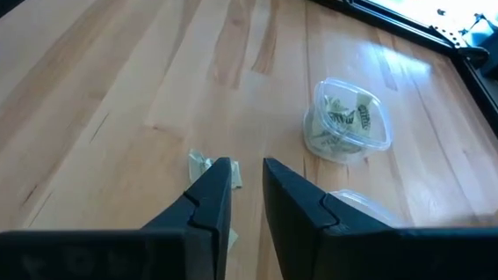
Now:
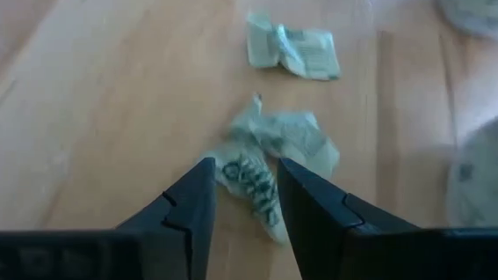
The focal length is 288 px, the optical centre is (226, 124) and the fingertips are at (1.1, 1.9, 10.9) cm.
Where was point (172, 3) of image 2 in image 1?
[146, 141]
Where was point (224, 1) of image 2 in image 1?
[177, 139]
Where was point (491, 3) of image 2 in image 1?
[323, 145]
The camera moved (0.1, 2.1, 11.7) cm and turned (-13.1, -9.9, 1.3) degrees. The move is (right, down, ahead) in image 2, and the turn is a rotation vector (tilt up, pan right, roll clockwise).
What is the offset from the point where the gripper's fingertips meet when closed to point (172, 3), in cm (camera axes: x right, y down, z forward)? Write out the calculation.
In image 1: (146, 141)
Lens distortion: small
Without the rotation = (146, 141) rotated by (13.1, 9.9, -1.3) degrees = (197, 76)
Disparity in y = 76 − 3 = 73 px
Pixels from centre = 76 − 124 = -48 px
Depth = (focal length × move down − pixels from centre × move ahead) / disparity = (288 × 2.1 − (-48) × 11.7) / 73 = (604.8 − (-561.6)) / 73 = 1166.4 / 73 = 16.0 cm
Right of the camera = (x − centre x) × depth / focal length = (172 − 226) × 16.0 / 288 = -3.0 cm
Down from the camera = (y − centre y) × depth / focal length = (3 − 124) × 16.0 / 288 = -6.7 cm
From the fingertips = (right, down, depth) − fingertips = (-3.0, -6.7, 16.0) − (1.1, 1.9, 10.9) = (-4.1, -8.6, 5.1) cm
Between the fingers? no
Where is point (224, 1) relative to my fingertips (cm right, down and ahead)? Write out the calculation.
In image 1: (177, 139)
Lens distortion: small
Without the rotation = (177, 139) rotated by (13.1, 9.9, -1.3) degrees = (227, 73)
Disparity in y = 73 − 1 = 72 px
Pixels from centre = 73 − 124 = -51 px
Depth = (focal length × move down − pixels from centre × move ahead) / disparity = (288 × 2.1 − (-51) × 11.7) / 72 = (604.8 − (-596.7)) / 72 = 1201.5 / 72 = 16.7 cm
Right of the camera = (x − centre x) × depth / focal length = (224 − 226) × 16.7 / 288 = -0.1 cm
Down from the camera = (y − centre y) × depth / focal length = (1 − 124) × 16.7 / 288 = -7.1 cm
From the fingertips = (right, down, depth) − fingertips = (-0.1, -7.1, 16.7) − (1.1, 1.9, 10.9) = (-1.2, -9.0, 5.8) cm
Between the fingers? no
